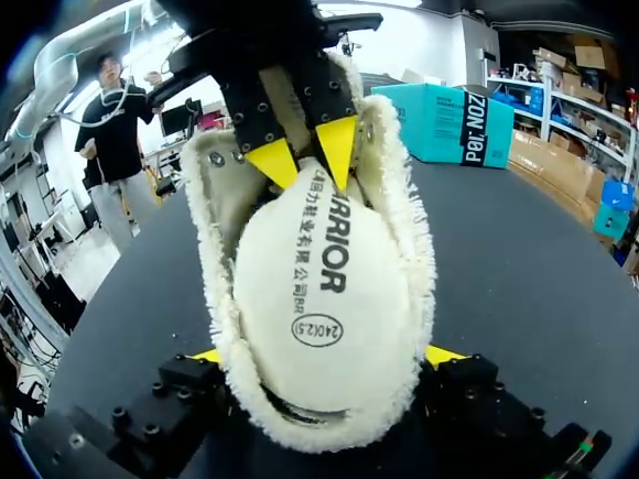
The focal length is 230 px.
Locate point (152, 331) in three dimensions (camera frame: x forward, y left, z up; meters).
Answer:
(0.124, 0.120, -0.063)

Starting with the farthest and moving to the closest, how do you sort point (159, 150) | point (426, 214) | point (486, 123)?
point (159, 150) → point (486, 123) → point (426, 214)

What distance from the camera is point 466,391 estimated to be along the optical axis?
4.9 centimetres

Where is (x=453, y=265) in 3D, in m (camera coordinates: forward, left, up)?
(0.155, -0.102, -0.019)

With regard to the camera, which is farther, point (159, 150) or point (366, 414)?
point (159, 150)

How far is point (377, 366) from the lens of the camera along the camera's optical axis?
0.213 ft

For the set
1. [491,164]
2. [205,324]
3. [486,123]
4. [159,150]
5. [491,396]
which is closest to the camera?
[491,396]

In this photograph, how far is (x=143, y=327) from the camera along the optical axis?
0.13 m

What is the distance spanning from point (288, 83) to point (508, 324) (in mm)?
195

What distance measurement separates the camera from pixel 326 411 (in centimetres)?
6.1

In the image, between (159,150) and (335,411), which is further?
(159,150)

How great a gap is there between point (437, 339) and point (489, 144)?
427mm

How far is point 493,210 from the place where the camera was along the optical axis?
8.75 inches

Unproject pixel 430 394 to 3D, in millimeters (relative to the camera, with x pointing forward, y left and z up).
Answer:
(66, -42, -58)

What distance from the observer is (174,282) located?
16.6 centimetres

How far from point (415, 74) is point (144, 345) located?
3.71 m

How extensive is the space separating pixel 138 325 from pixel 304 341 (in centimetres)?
15.1

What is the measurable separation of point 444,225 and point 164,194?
7.458 ft

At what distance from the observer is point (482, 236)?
0.597ft

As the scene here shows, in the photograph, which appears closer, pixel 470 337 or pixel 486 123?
pixel 470 337

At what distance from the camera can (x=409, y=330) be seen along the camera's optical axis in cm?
6.7

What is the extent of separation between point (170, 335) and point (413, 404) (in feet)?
0.49

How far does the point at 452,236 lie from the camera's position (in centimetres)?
18.6
